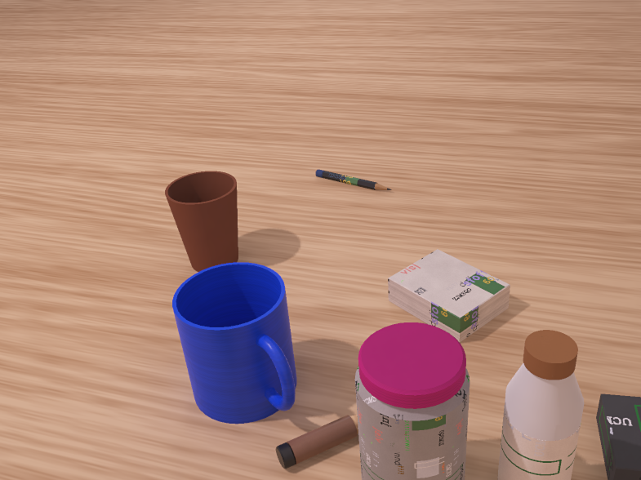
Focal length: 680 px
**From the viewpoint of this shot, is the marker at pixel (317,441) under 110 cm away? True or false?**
true

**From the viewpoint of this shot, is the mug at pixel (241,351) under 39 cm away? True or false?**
false

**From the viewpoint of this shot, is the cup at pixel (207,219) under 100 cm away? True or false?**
true

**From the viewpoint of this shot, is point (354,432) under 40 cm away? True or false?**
false

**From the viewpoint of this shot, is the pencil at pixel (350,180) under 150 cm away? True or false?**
true

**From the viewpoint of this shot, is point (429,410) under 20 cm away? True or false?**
false

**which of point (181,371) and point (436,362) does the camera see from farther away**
point (181,371)

